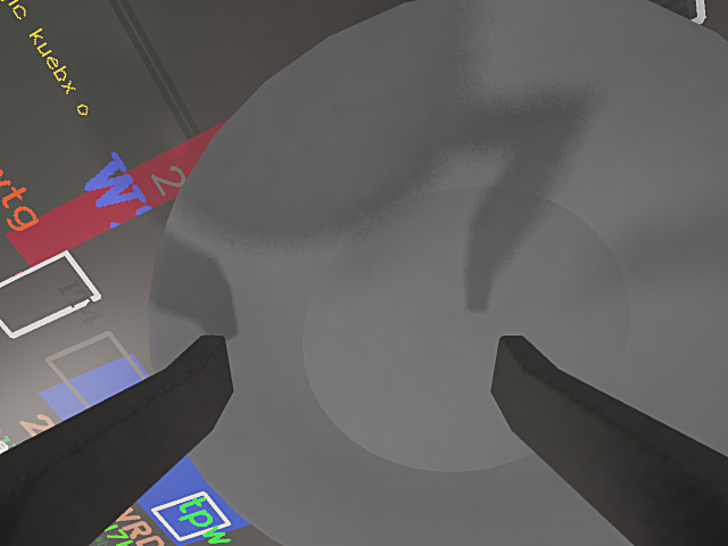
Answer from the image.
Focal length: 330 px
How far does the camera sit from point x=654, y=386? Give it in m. 0.124 m
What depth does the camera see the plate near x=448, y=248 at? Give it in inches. 4.4 in
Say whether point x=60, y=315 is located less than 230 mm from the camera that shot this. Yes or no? yes
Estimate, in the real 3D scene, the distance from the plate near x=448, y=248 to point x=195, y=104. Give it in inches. 3.6 in
